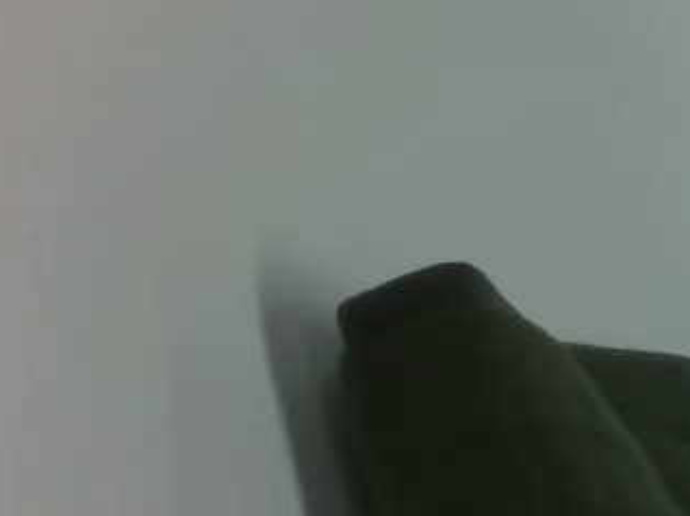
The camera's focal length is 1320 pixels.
> what is distance of the table at x=70, y=259 to the camera
A. 3.9 inches
B. 6.8 inches
C. 11.9 inches
D. 2.3 inches
B.
> what is distance of the spot at pixel x=16, y=304 to the camera
A. 3.2 inches
B. 6.5 inches
B.
> what is distance of the spot at pixel x=224, y=334 to the camera
A. 3.3 inches
B. 7.4 inches
C. 2.2 inches
D. 5.0 inches
B.
> what is distance of the spot at pixel x=654, y=172 to the camera
A. 37.1 inches
B. 63.3 inches
C. 12.7 inches
D. 21.7 inches
C.
